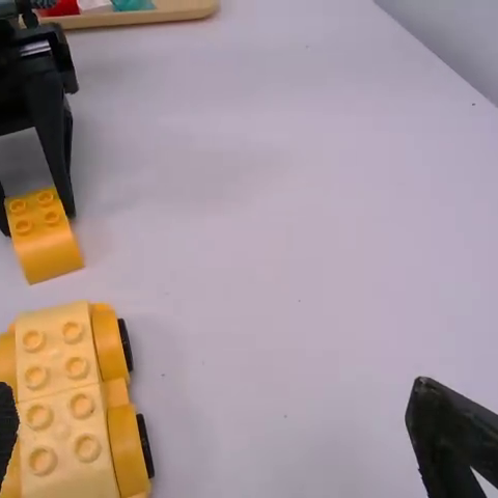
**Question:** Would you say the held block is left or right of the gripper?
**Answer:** left

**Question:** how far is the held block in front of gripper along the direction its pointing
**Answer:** 13.9 centimeters

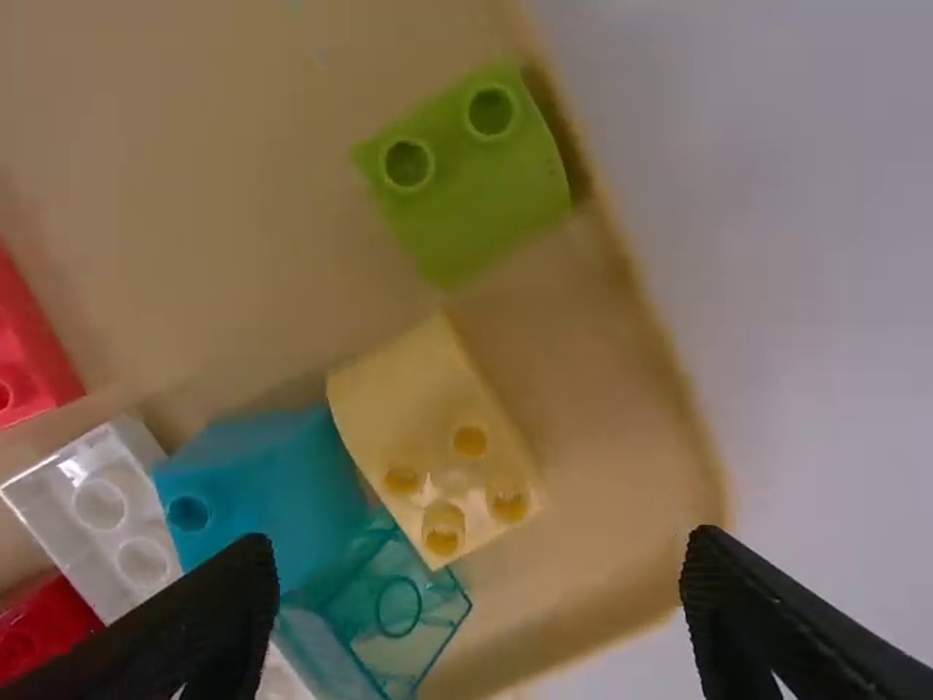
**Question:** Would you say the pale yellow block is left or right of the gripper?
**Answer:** left

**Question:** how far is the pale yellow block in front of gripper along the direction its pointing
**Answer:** 3.3 centimeters

